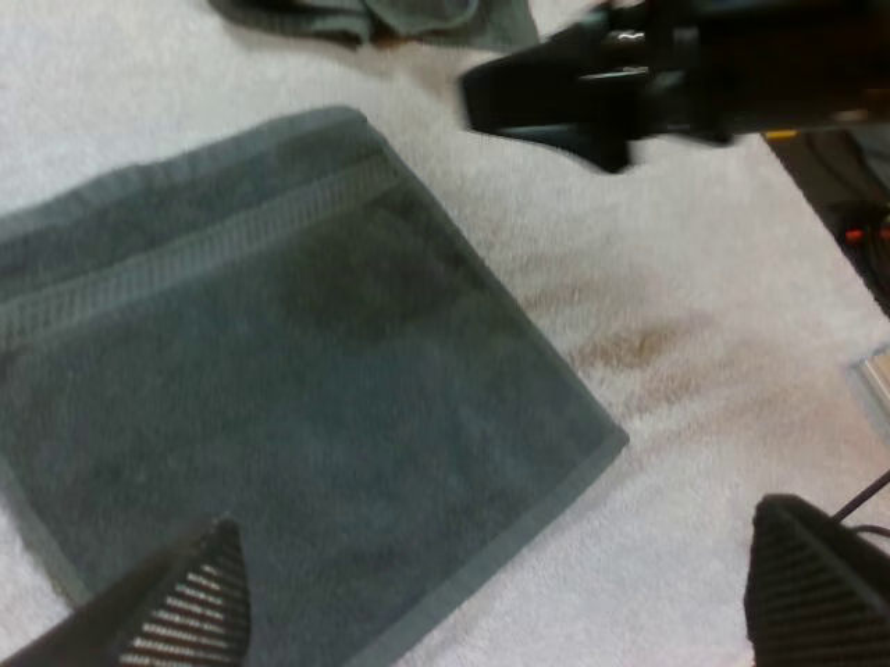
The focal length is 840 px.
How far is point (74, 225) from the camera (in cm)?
43.9
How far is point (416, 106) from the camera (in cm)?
58.3
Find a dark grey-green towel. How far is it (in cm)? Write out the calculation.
Position in the image: (255, 330)
Opposite edges: (80, 188), (435, 624)
Size in pixels = √((435 - 80)² + (624 - 188)²) = 562 px
Real size ≈ 29.1 cm
Depth = focal length × real size / size in pixels = 840 × 29.1 / 562 = 43.5 cm
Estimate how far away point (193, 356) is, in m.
0.431
